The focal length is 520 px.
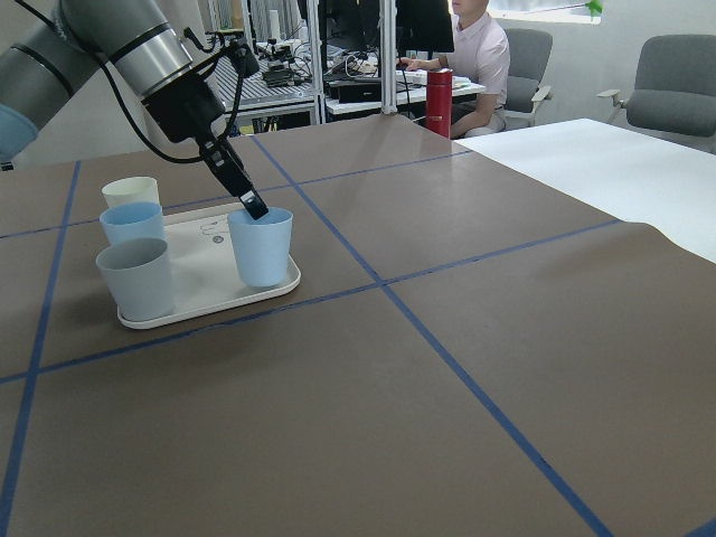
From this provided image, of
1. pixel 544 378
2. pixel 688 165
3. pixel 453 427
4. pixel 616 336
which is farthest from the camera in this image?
pixel 688 165

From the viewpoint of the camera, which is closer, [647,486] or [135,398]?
[647,486]

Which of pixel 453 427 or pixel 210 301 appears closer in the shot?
pixel 453 427

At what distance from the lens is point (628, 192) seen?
113.3 cm

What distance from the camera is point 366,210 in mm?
860

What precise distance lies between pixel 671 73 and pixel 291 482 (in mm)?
2767

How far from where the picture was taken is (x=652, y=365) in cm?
50.2

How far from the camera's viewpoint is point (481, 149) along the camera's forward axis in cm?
144.9

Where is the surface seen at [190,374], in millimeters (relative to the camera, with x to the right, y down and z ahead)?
(-171, 109, 525)

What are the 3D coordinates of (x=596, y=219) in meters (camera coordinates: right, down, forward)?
(0.361, -0.071, 0.786)

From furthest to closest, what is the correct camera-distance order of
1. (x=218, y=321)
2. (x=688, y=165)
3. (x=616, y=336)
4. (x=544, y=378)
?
(x=688, y=165) → (x=218, y=321) → (x=616, y=336) → (x=544, y=378)

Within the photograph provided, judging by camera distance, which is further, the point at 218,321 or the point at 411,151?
the point at 411,151

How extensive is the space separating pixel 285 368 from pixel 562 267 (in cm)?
38.1

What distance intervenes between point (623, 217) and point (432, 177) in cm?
39.7

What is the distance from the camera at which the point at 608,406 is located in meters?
0.459

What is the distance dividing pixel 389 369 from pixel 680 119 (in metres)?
2.519

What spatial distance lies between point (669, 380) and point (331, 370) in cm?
31.9

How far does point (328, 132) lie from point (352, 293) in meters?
0.753

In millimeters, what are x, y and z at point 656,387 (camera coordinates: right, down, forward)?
(273, 111, 475)

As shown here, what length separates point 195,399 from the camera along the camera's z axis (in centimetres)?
49.2

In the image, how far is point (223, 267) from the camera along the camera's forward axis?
71.4 cm

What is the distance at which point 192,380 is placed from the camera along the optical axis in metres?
0.516

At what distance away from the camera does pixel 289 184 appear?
3.247 feet
